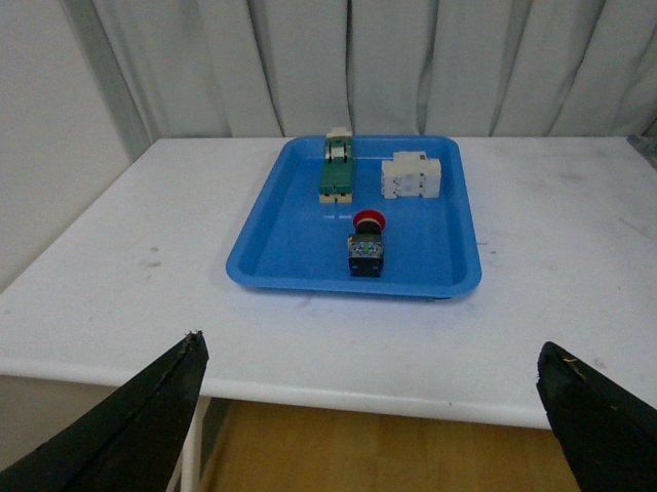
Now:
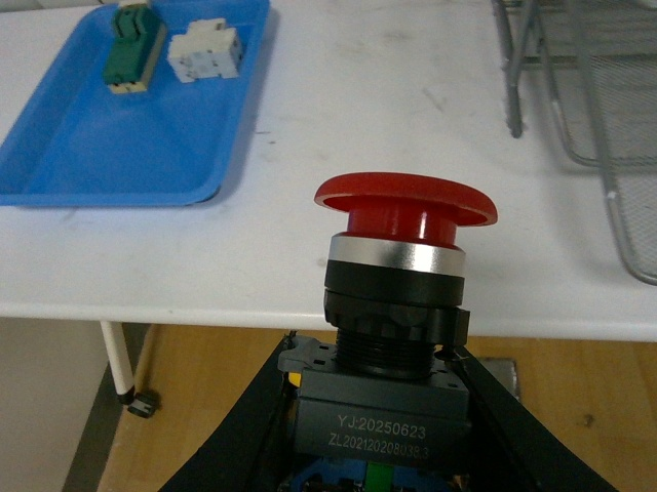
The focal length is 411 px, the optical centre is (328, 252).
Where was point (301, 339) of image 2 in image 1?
on the gripper
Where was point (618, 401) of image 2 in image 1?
out of view
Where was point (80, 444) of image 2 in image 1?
out of view
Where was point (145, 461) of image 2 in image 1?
out of view
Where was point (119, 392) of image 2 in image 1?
out of view
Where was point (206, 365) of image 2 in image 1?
out of view
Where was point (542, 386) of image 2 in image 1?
out of view
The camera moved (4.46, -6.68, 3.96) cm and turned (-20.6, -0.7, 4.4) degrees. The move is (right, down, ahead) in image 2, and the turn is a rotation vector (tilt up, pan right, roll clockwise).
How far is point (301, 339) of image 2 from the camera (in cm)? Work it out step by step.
Match in image 1: it moves with the camera, so can't triangulate
Depth by eye ≈ 9.2 cm
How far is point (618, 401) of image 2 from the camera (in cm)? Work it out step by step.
Match in image 1: out of view, so can't triangulate
Depth by eye ≈ 93.5 cm
